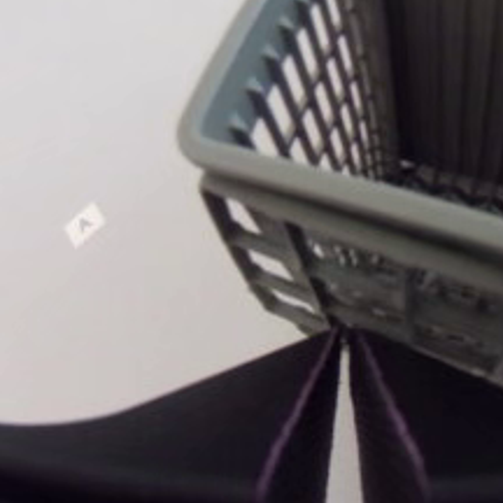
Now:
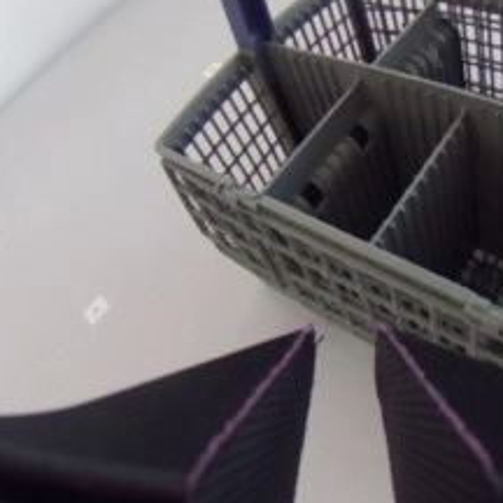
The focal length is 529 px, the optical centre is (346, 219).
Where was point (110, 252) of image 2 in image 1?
[116, 137]
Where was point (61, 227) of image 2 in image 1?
[49, 93]
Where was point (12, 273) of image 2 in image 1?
out of view
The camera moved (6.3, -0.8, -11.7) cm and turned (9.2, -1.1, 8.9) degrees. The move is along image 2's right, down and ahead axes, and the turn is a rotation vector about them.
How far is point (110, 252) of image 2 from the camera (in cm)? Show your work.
Match in image 1: (116, 137)
Lens distortion: too large to triangulate
Estimated depth ≈ 35.1 cm
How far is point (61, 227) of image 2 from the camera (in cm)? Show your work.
Match in image 1: (49, 93)
Lens distortion: too large to triangulate
Estimated depth ≈ 38.1 cm
